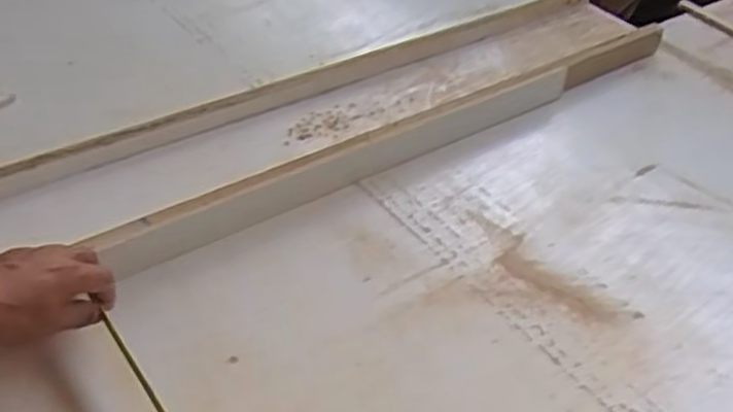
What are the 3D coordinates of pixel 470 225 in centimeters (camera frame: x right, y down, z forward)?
(10.9, 2.0, 77.4)

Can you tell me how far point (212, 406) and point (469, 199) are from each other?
14.17 inches

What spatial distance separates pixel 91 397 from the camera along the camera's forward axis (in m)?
0.571

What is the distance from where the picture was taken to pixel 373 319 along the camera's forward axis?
668 mm

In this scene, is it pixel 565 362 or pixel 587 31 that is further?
pixel 587 31

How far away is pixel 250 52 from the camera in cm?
101.2

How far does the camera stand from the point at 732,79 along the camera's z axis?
107.6cm

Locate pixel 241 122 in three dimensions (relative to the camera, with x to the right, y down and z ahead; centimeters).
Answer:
(-14.2, -9.5, 83.9)

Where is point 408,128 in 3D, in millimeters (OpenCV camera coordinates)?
(47, -87, 829)

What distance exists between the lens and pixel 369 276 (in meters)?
0.703

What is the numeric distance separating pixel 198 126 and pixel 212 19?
1.050 feet

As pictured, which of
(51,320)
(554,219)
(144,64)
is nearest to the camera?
(51,320)

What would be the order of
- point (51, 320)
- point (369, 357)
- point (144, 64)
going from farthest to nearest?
point (144, 64) > point (369, 357) > point (51, 320)

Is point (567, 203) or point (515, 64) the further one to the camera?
point (515, 64)

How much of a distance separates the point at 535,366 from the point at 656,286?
6.81 inches

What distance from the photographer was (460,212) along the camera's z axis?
2.574 ft

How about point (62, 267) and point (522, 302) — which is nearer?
point (62, 267)

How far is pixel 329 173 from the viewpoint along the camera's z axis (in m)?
0.774

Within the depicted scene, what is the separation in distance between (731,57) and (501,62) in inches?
15.64

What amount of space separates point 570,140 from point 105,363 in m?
0.597

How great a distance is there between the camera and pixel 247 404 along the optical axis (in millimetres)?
594

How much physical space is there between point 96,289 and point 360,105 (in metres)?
0.417

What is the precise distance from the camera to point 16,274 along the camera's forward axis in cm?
52.2
